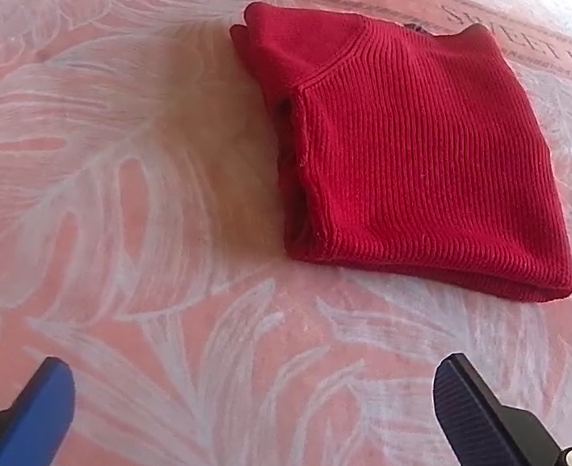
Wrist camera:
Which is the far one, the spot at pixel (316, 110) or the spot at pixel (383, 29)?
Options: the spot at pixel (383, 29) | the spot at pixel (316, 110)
the spot at pixel (383, 29)
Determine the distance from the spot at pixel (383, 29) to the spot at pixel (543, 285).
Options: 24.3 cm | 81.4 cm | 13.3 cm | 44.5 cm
24.3 cm
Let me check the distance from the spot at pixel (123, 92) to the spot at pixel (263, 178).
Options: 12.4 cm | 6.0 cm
12.4 cm
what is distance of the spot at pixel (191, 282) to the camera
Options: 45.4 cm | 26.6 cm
26.6 cm
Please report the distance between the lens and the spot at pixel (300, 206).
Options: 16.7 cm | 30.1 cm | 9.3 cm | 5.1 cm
30.1 cm
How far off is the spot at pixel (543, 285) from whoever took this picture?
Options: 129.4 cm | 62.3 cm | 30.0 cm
30.0 cm
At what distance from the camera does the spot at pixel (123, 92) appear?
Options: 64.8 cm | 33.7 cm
33.7 cm
